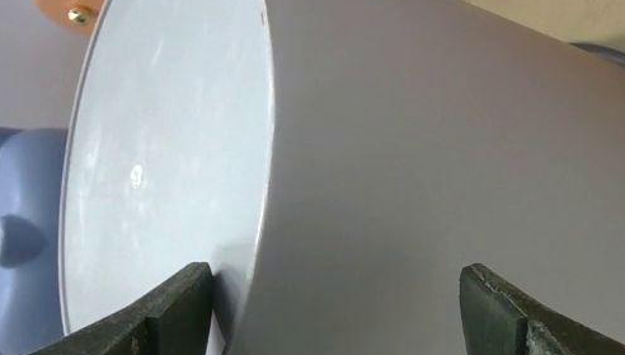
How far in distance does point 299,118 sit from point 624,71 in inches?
7.84

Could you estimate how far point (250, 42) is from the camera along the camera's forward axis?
0.148 metres

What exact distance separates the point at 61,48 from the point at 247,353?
64.5 cm

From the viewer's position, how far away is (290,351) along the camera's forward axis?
0.142 meters

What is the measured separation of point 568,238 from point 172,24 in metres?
0.154

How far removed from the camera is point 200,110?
16.7 centimetres

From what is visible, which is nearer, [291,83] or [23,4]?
[291,83]

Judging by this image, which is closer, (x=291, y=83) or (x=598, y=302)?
(x=291, y=83)

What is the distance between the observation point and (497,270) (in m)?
0.168

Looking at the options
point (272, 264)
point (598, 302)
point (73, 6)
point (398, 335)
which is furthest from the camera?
point (73, 6)

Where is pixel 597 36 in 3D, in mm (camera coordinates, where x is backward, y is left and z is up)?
(-346, -183, 90)

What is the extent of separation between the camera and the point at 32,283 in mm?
406

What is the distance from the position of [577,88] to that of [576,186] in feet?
0.138

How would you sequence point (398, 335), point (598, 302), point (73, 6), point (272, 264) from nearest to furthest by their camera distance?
point (272, 264) < point (398, 335) < point (598, 302) < point (73, 6)

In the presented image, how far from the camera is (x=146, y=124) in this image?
199 millimetres

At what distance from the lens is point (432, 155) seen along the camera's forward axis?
156 millimetres

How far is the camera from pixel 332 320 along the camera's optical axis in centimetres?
14.4

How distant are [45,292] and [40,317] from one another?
0.075 feet

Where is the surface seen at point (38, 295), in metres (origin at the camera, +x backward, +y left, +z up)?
(-0.410, 0.202, -0.088)

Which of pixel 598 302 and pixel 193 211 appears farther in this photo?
pixel 598 302

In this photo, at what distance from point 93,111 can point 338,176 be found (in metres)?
0.150

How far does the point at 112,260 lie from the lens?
0.213 meters

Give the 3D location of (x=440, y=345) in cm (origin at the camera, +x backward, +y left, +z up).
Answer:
(-16.4, -3.9, -5.2)
